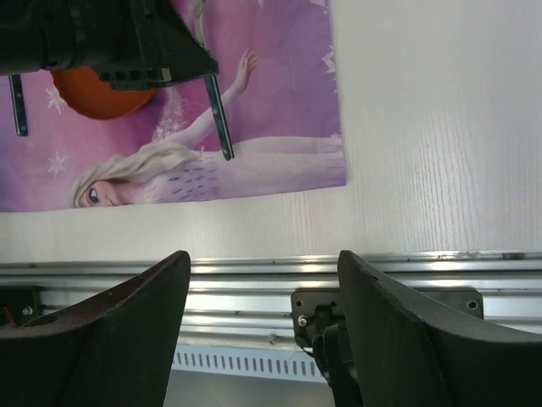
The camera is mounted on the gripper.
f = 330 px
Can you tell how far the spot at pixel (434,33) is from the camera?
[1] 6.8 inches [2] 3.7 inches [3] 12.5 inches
3
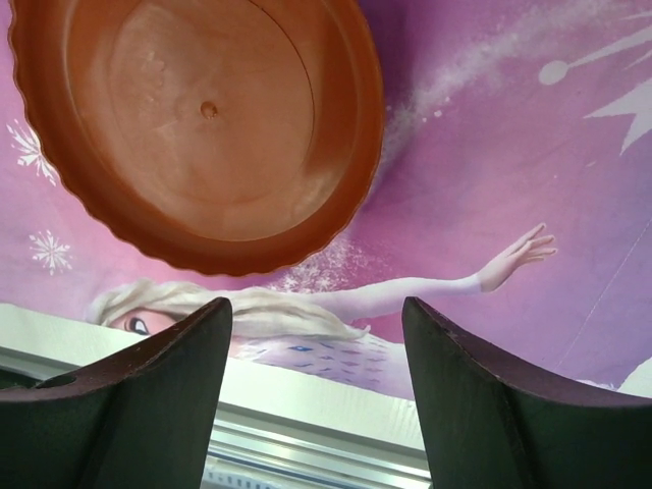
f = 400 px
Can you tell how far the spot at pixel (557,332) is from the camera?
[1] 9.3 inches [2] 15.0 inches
1
